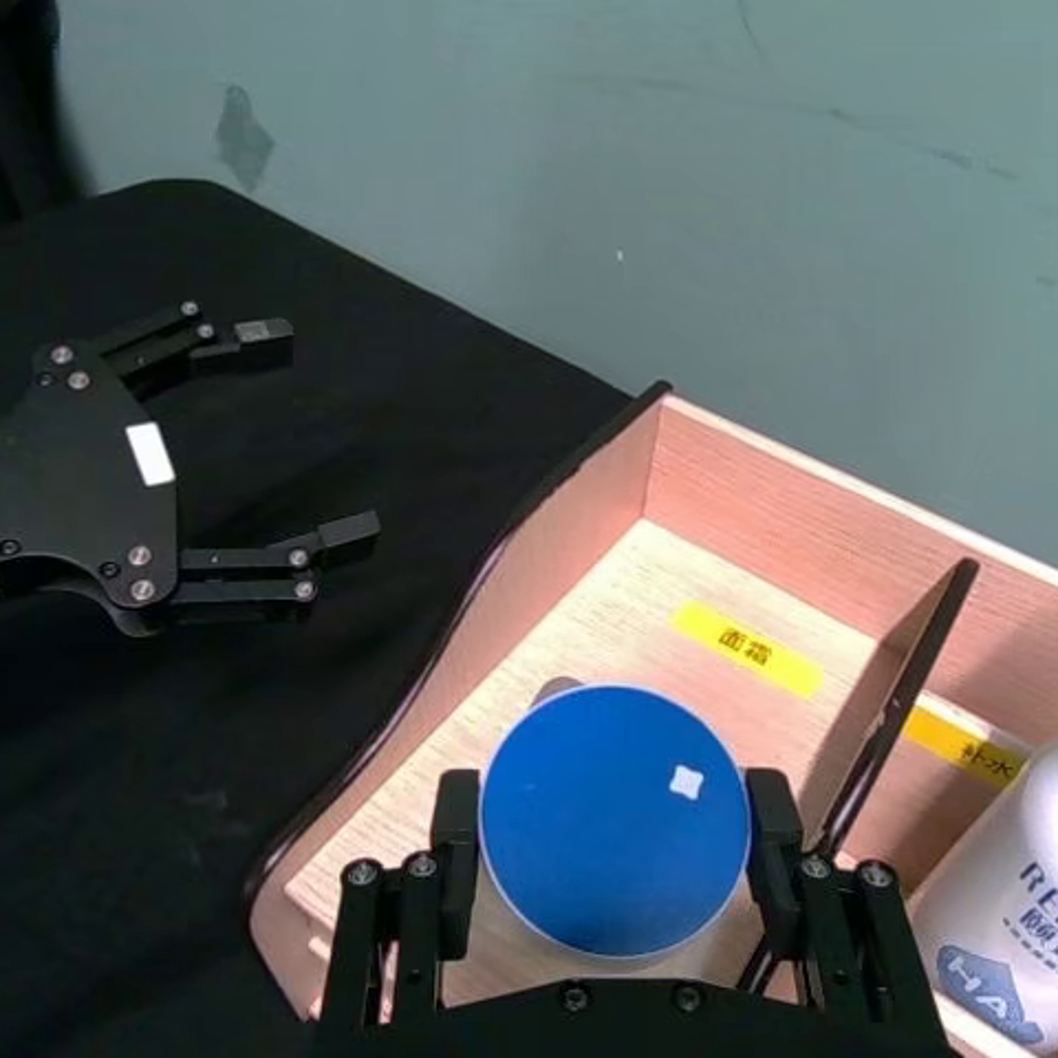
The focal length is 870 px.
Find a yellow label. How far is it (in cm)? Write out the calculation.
Location: (702, 622)
Edge pixels: (677, 611), (818, 684)
Apparent size = √((818 − 677)² + (684 − 611)²) = 159 px
Real size ≈ 5.0 cm
Depth = focal length × real size / apparent size = 870 × 5.0 / 159 = 27.4 cm
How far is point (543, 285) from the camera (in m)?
0.527
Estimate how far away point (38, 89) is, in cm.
75.7
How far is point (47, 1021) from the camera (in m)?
0.264
